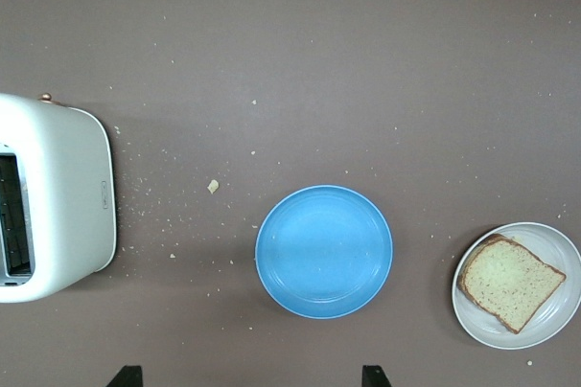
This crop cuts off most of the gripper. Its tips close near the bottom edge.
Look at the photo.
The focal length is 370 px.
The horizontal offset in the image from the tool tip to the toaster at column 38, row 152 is 9.1 inches left.
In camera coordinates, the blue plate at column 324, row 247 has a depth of 21.7 inches.
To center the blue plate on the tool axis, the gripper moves 3.1 inches right and 0.3 inches up.
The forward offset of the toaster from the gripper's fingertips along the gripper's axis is 8.7 inches.
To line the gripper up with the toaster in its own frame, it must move 4.9 inches up.
